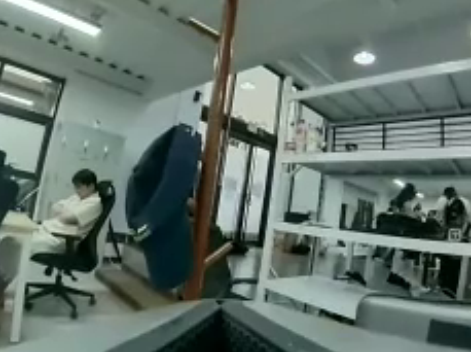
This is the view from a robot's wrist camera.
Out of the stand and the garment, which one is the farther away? stand
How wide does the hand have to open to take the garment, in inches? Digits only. 4.6
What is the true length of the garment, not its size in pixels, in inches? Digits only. 10.6
